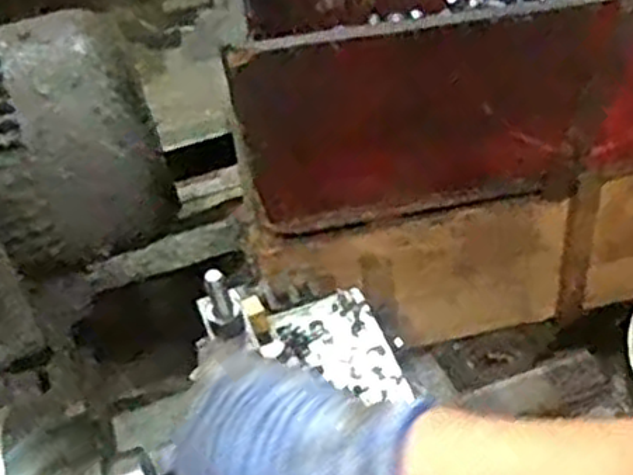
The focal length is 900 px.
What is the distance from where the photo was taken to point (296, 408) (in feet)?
1.28

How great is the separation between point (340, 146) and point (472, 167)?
4.09 inches

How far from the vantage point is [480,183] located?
684 mm

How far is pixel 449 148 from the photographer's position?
65.8 cm

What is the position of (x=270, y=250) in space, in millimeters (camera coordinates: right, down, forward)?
(-33, 12, 703)

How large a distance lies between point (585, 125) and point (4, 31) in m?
0.43

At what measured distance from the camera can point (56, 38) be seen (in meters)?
0.70

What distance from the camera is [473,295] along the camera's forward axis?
0.76 metres

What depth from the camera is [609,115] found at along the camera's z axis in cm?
65.7

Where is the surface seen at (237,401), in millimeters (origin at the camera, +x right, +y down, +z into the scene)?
(-34, 73, 400)

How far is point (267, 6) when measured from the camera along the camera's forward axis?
797 mm

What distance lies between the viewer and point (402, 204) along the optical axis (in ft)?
2.25

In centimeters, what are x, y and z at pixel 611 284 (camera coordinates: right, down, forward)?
(26.5, 4.2, 78.6)

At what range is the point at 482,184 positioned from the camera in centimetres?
68.5

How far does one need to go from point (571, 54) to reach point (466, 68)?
0.07m

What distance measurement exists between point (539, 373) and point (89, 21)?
17.04 inches

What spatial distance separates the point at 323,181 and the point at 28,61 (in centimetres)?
23.0

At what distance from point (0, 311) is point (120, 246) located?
115mm
